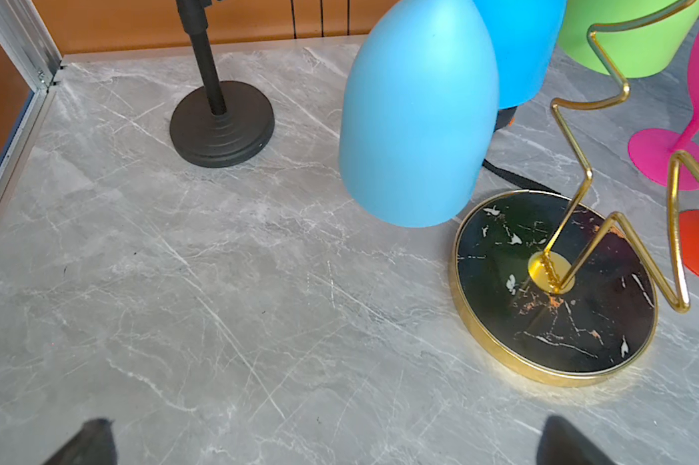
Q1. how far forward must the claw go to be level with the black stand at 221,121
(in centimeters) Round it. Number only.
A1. 38

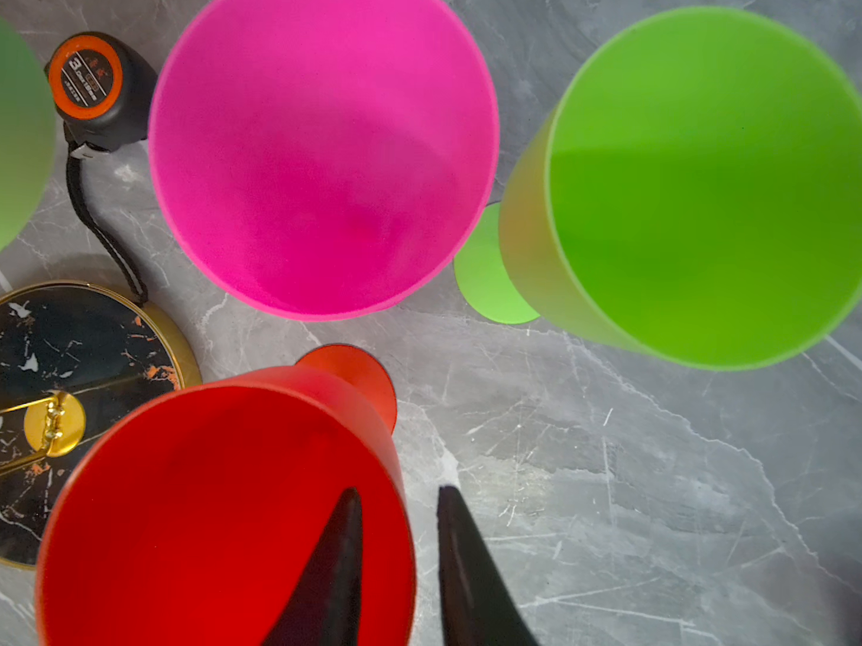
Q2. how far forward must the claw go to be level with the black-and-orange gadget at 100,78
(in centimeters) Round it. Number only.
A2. 19

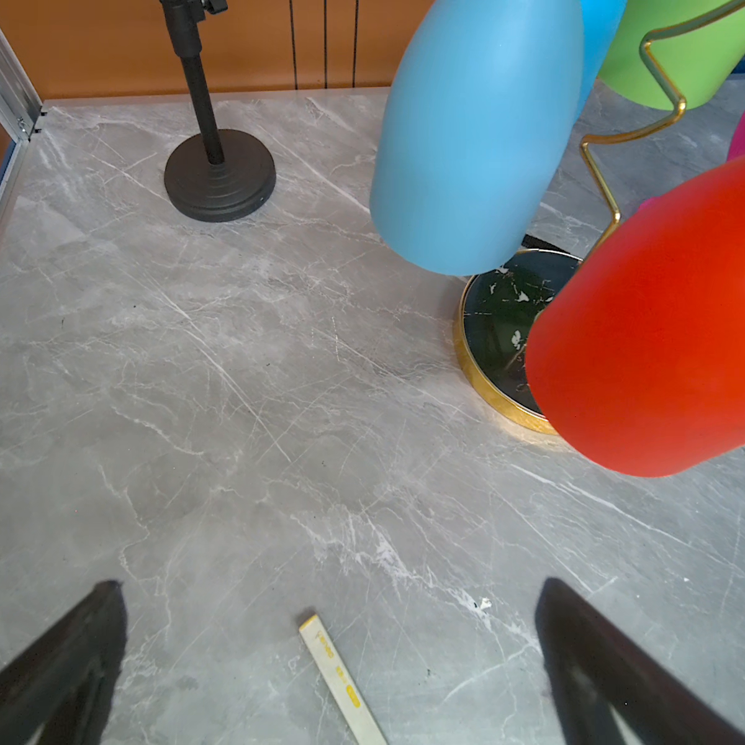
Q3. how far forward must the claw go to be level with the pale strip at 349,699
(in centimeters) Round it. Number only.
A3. 7

